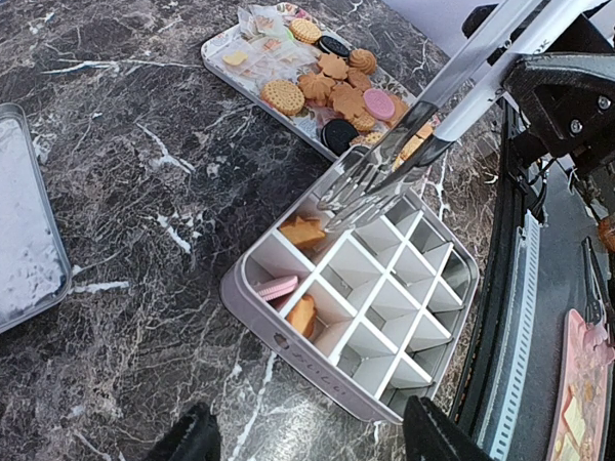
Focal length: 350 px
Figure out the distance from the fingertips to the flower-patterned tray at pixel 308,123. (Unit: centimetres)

32.2 cm

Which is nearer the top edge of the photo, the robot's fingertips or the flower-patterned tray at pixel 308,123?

The flower-patterned tray at pixel 308,123

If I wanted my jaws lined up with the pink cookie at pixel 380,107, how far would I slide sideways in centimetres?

Right 8.7 cm

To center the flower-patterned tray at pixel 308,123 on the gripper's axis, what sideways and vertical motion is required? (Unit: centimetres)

Left 0.1 cm, up 4.5 cm

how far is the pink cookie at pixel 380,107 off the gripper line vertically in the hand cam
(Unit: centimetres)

Up 6.2 cm

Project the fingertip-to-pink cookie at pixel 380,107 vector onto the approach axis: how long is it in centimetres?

36.4 cm

